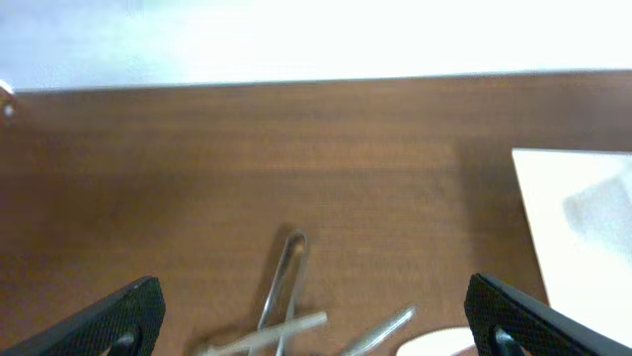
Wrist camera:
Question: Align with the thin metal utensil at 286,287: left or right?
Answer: left

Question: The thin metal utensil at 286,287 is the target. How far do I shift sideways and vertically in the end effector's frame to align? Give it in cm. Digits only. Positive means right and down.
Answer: [-3.0, 16.4]

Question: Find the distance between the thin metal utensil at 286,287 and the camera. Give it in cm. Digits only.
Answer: 31.8

